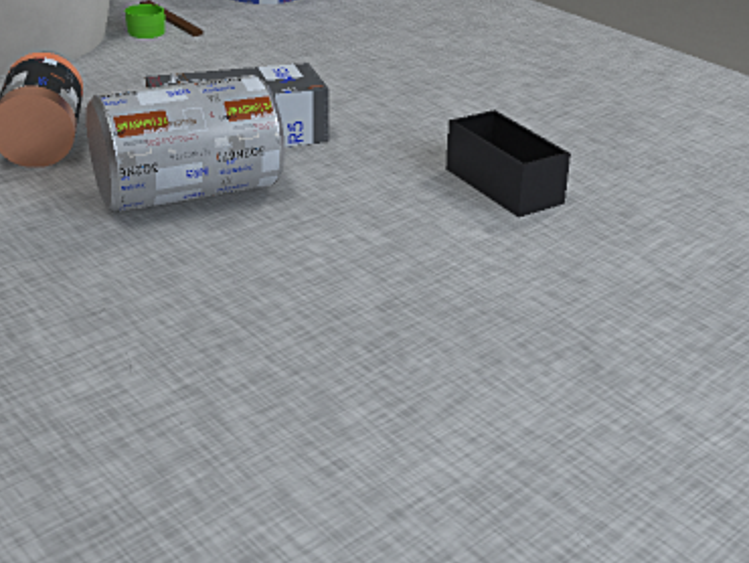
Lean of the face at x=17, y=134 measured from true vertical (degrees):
0°
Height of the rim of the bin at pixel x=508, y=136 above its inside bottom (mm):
35 millimeters
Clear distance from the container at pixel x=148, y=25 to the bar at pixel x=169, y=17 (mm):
14 millimeters
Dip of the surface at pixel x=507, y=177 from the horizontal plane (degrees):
90°
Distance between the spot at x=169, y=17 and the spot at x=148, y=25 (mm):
50 millimeters
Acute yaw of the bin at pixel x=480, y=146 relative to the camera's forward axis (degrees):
33°
